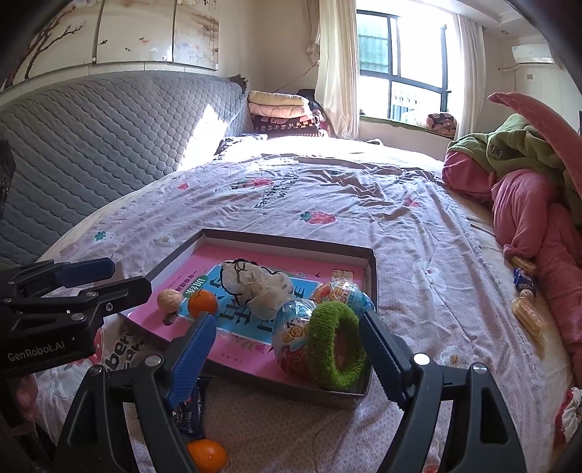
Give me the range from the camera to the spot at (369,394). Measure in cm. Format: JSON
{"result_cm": 16.8}

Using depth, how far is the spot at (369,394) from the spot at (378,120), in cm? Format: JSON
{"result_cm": 286.9}

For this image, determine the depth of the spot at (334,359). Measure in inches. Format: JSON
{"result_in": 6.5}

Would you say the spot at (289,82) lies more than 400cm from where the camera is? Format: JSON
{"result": false}

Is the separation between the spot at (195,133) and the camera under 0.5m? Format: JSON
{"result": false}

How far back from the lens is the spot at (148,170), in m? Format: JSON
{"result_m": 0.779}

